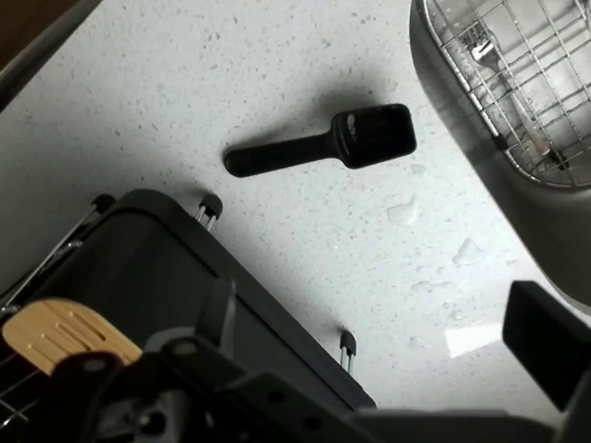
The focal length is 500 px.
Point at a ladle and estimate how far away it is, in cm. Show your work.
Position in the image: (322, 141)
Endpoints: (230, 174), (412, 123)
Span in pixels = √((412 − 230)² + (174 − 123)²) = 189 px
Actual span ≈ 14.6 cm
Depth = focal length × actual span / span in pixels = 500 × 14.6 / 189 = 38.6 cm
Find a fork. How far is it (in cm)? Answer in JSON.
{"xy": [481, 50], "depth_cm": 55.2}
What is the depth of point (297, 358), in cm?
40.2
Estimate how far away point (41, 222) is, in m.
0.475
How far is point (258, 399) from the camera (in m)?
0.090
